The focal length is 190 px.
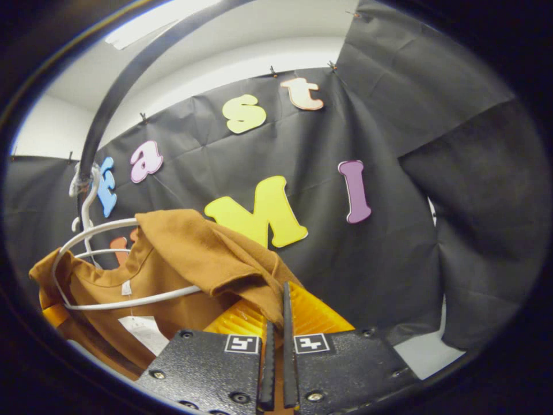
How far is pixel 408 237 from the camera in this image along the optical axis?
71.9 centimetres

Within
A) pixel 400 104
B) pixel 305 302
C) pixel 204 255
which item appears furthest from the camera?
pixel 400 104

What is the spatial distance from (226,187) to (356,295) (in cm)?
79.4

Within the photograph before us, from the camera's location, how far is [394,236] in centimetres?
75.1

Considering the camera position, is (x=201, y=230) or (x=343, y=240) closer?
(x=201, y=230)

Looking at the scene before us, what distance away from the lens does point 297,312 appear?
0.10 metres

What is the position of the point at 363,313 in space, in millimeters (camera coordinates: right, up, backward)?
(429, -585, -687)

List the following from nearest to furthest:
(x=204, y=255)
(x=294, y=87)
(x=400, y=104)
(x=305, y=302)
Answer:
1. (x=305, y=302)
2. (x=204, y=255)
3. (x=400, y=104)
4. (x=294, y=87)

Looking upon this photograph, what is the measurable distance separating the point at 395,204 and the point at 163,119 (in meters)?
1.25

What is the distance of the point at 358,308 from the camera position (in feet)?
2.27

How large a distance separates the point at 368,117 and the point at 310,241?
2.754 feet

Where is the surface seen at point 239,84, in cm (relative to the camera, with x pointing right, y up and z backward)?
(-20.4, 78.1, -79.6)

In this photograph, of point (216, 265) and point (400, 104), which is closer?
point (216, 265)

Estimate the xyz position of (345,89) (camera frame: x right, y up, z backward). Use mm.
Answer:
(437, 860, -889)

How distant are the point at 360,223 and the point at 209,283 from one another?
2.565 ft

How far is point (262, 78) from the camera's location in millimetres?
825

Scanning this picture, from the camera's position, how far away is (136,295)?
5.10 inches

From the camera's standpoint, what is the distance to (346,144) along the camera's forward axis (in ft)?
2.65

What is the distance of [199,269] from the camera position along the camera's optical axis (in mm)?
122

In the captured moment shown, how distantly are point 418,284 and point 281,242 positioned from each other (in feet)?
2.43

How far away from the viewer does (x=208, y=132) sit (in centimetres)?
72.6

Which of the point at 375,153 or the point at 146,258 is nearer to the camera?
the point at 146,258

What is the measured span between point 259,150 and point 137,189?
0.58 meters
